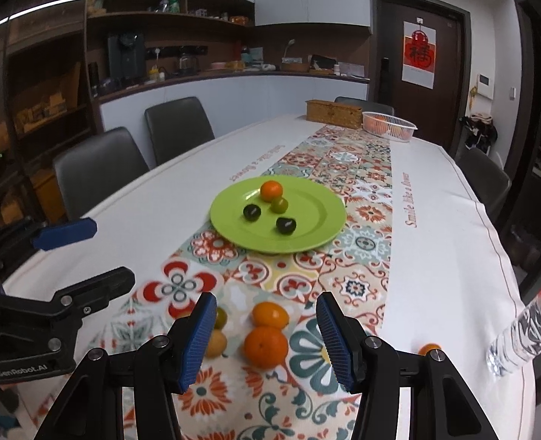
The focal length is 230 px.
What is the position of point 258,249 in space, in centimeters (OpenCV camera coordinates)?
(-1.5, 3.7, 29.1)

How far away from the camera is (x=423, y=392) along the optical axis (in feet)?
0.167

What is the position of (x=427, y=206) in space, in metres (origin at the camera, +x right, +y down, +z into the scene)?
(0.340, -0.034, 0.422)

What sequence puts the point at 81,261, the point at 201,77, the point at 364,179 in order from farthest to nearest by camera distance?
the point at 201,77 → the point at 364,179 → the point at 81,261

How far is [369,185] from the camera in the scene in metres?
0.485

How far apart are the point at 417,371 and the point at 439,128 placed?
2.529 metres

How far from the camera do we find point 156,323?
21.9 cm

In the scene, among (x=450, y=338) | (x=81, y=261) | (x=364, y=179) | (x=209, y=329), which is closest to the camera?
(x=209, y=329)

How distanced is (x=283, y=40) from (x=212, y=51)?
693 millimetres

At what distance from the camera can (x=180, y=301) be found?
247 mm

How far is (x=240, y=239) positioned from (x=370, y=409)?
0.275 m

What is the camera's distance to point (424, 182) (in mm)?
521

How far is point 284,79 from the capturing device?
1781 mm

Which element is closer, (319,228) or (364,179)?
(319,228)

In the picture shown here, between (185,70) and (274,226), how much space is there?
5.303 ft

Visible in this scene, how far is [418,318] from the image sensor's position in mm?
218

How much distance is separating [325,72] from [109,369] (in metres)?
2.187

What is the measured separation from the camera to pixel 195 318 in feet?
0.308

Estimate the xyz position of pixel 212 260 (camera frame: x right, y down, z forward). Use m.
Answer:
(-0.077, 0.053, 0.302)

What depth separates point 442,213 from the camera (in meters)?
0.403

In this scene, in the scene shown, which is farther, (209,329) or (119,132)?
(119,132)

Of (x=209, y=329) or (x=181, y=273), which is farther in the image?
(x=181, y=273)

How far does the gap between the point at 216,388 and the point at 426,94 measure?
2541 millimetres
